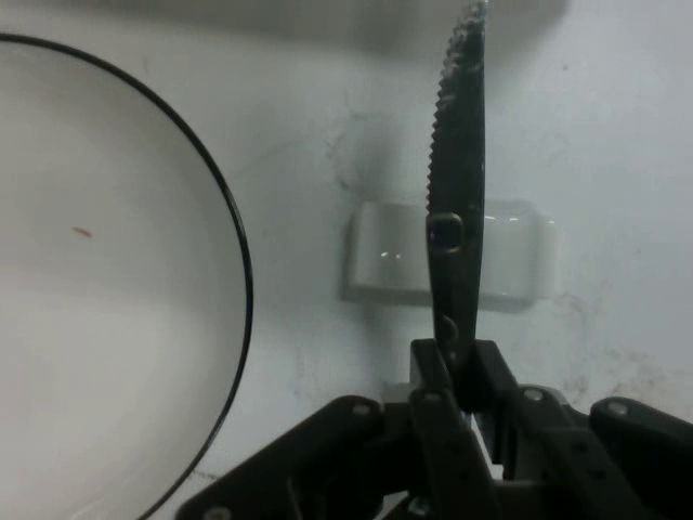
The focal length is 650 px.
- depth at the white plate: 23.9 cm
